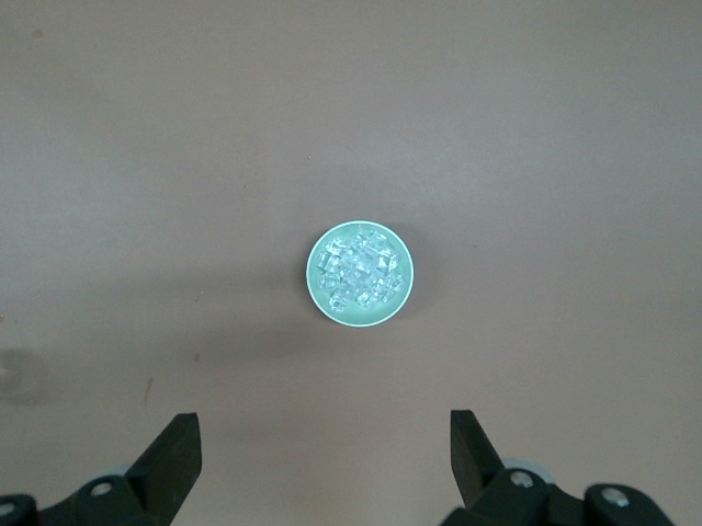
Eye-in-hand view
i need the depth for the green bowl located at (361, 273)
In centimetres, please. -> 55.8 centimeters.
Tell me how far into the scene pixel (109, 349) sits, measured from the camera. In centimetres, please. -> 60.0 centimeters.
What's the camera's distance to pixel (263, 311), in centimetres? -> 59.2 centimeters.
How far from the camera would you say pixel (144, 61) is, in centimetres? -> 55.3 centimeters.
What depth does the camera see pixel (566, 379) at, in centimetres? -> 60.3 centimeters.
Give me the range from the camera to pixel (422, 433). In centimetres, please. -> 61.4 centimeters.
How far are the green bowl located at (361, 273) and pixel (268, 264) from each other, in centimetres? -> 13.1 centimeters.
